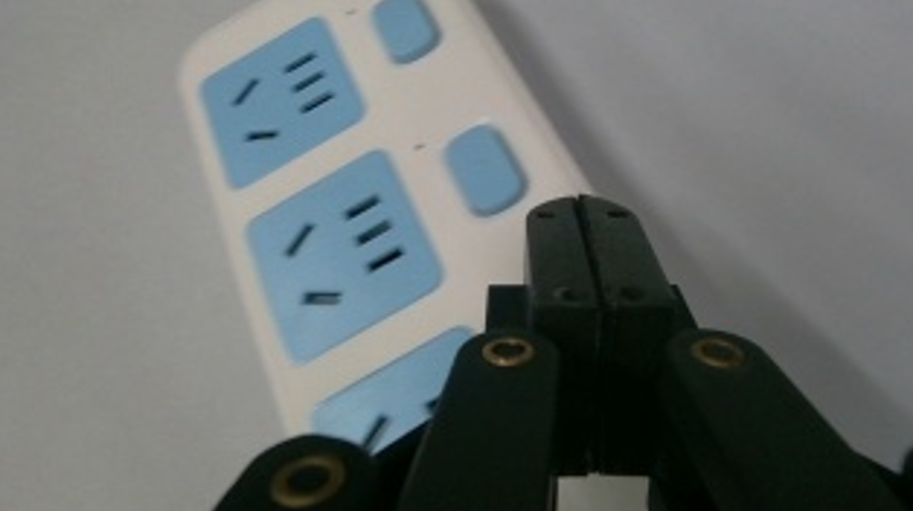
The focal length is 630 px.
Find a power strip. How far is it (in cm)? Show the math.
Position in the image: (385, 155)
Endpoints: (238, 274), (529, 99)
Span in pixels = √((529 − 238)² + (274 − 99)²) = 340 px
Actual span ≈ 6.9 cm
Distance = focal length × actual span ÷ span in pixels = 630 × 6.9 ÷ 340 = 12.8 cm
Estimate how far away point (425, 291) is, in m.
0.116
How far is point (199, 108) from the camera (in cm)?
14.7
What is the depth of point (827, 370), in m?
0.123
